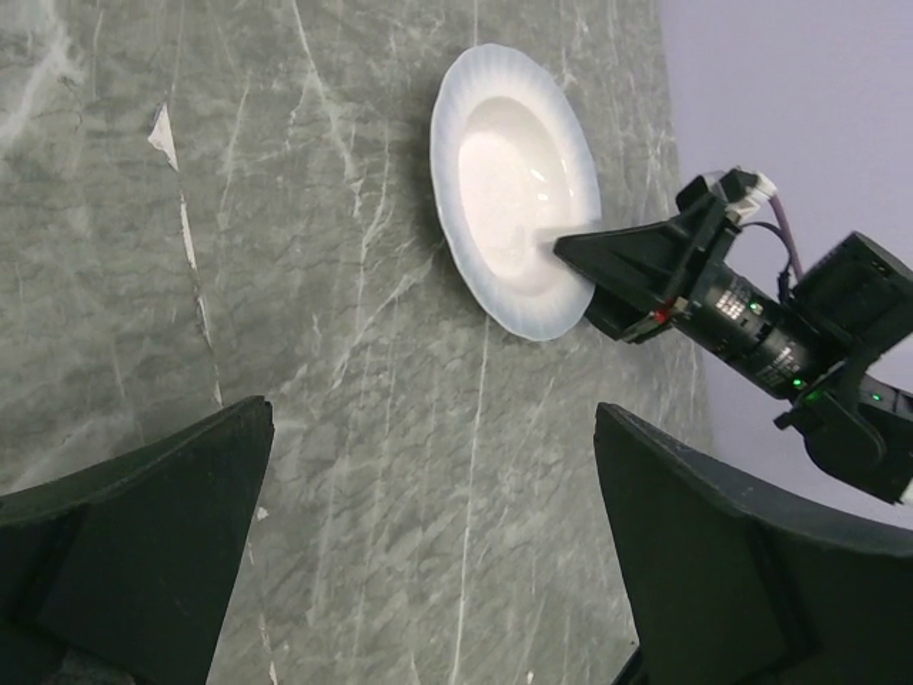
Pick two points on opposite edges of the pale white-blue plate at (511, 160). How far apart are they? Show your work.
Real size ≈ 18.0 cm
Edge pixels: (491, 45), (541, 340)
Apparent size = √((541 − 491)² + (340 − 45)²) = 299 px
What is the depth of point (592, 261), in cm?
37.2
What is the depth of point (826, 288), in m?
0.337
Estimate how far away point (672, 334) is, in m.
0.611
